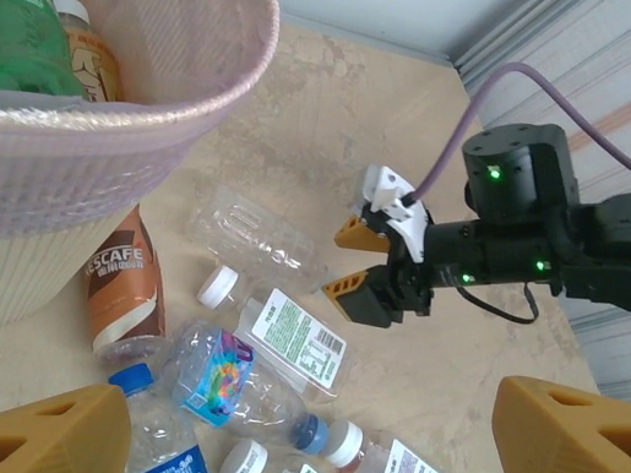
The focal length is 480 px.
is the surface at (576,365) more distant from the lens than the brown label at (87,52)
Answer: yes
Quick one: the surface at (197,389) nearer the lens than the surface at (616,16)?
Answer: yes
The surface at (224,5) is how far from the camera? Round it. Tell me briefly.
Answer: Estimated at 21 centimeters.
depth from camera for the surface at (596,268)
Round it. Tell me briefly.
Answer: 33 centimeters.
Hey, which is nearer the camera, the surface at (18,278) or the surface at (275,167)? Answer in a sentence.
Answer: It looks like the surface at (18,278) is nearer.
